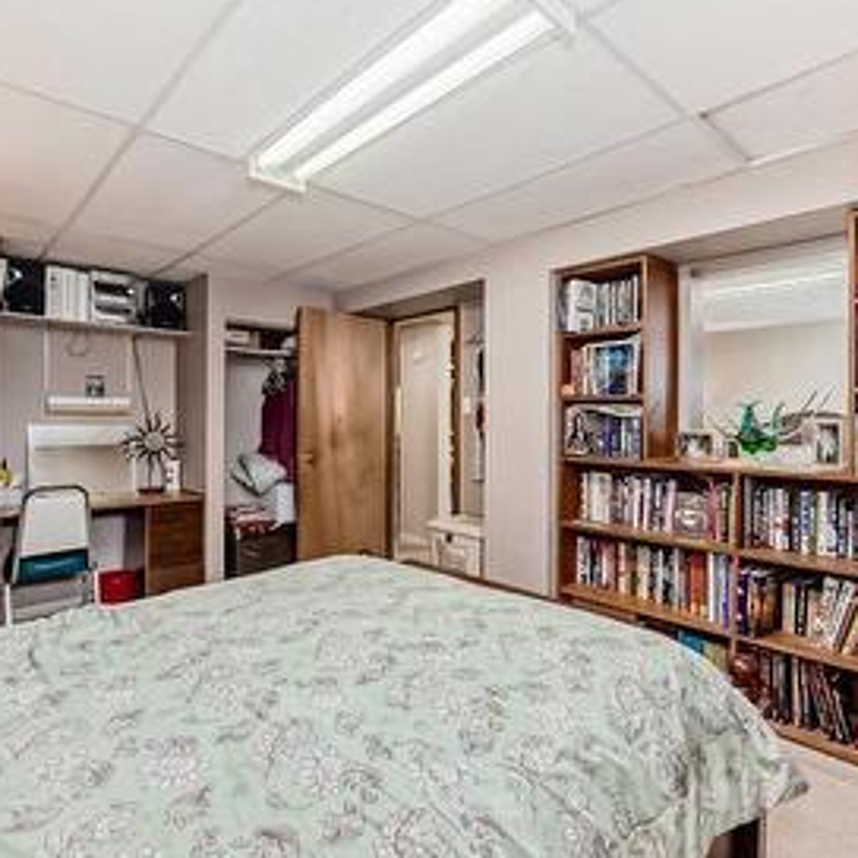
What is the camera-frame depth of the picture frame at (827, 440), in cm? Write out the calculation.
Edges: (824, 412), (824, 467)
Physical span parallel to the image plane ≈ 22.0 cm
Span in pixels = 467 − 412 = 55 px
Focal length ≈ 600 px
Depth = focal length × physical span ÷ span in pixels = 600 × 22.0 ÷ 55 = 240.0 cm
